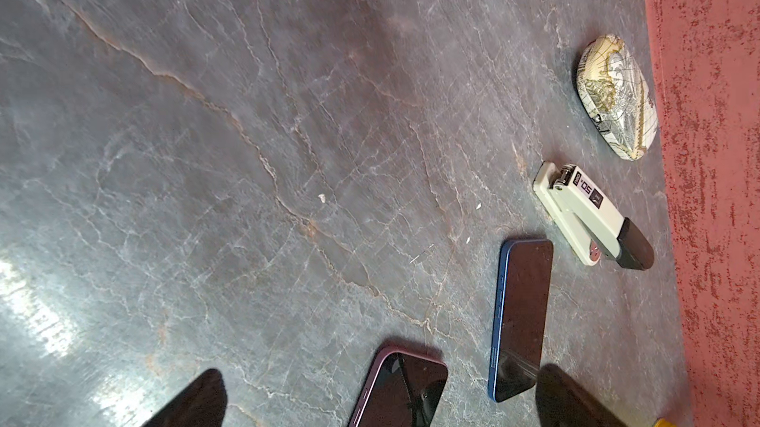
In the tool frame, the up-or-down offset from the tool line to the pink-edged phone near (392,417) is 0.150 m down.
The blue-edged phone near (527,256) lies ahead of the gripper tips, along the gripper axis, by 0.185 m.
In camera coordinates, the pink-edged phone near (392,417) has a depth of 0.233 m.
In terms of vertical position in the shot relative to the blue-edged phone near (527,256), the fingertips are further down.
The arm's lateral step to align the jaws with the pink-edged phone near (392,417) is 0.008 m right.
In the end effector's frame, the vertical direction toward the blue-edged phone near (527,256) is down.
